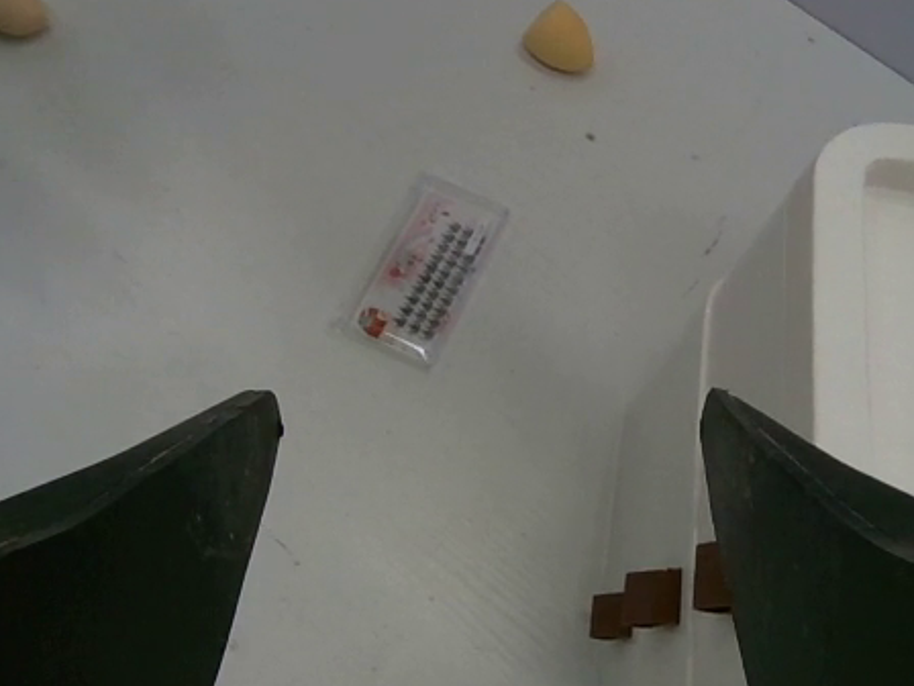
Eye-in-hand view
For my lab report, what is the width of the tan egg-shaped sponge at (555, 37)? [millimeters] 50 mm
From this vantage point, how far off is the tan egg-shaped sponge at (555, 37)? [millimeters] 552 mm
